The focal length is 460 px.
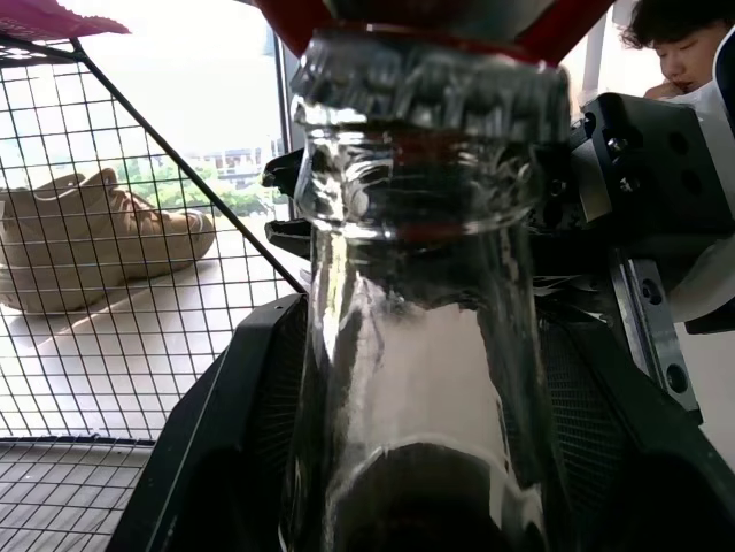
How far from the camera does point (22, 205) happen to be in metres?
0.410

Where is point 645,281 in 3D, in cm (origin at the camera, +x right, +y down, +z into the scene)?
(6.9, 0.1, 11.5)

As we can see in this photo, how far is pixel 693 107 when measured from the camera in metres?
0.120

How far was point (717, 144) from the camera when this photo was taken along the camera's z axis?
0.389ft

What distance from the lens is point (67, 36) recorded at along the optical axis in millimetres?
171

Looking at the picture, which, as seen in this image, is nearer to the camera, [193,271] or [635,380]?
[635,380]

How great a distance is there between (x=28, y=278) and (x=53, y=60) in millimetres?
322

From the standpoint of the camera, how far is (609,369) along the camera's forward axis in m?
0.067

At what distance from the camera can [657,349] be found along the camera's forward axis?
11.3cm

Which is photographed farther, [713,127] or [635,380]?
[713,127]

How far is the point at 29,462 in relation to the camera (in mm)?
244

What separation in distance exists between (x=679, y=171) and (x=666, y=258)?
0.071ft

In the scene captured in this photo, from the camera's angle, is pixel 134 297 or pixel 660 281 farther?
pixel 134 297

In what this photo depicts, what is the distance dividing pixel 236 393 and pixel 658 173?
10.9cm

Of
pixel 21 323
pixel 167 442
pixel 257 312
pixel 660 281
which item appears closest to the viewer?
pixel 167 442

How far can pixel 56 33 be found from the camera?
168 millimetres

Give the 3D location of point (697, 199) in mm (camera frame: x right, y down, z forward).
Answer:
(79, -19, 111)

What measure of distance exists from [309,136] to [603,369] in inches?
2.19

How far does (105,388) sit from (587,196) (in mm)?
320

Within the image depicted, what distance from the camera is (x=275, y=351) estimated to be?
7.0 cm

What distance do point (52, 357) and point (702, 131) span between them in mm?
428

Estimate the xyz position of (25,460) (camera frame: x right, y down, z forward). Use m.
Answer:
(-0.188, 0.100, 0.245)

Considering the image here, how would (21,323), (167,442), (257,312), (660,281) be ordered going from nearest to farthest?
(167,442) < (257,312) < (660,281) < (21,323)
